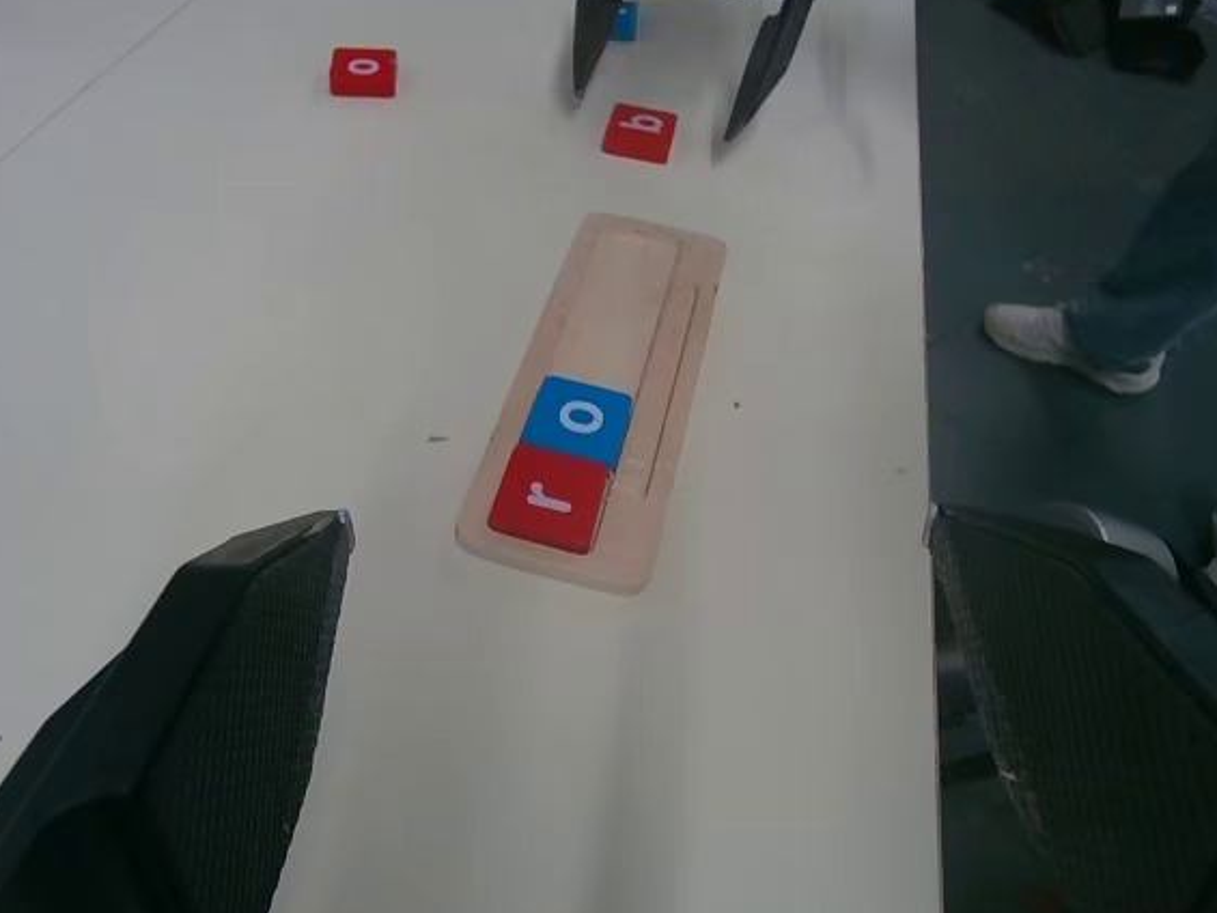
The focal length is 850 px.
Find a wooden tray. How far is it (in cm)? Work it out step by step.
Pixel: (630, 304)
Edges: (515, 378), (685, 420)
Apparent span = sqrt((685 - 515)**2 + (420 - 378)**2) = 175 px
Actual span ~ 6.3 cm
Depth = focal length * actual span / apparent span = 850 * 6.3 / 175 = 30.6 cm
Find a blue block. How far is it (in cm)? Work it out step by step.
Pixel: (578, 420)
Edges: (535, 406), (626, 433)
Apparent span = sqrt((626 - 535)**2 + (433 - 406)**2) = 95 px
Actual span ~ 3.3 cm
Depth = focal length * actual span / apparent span = 850 * 3.3 / 95 = 29.5 cm
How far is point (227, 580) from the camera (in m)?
0.073
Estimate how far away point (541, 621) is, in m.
0.251
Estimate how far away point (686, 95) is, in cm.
43.6
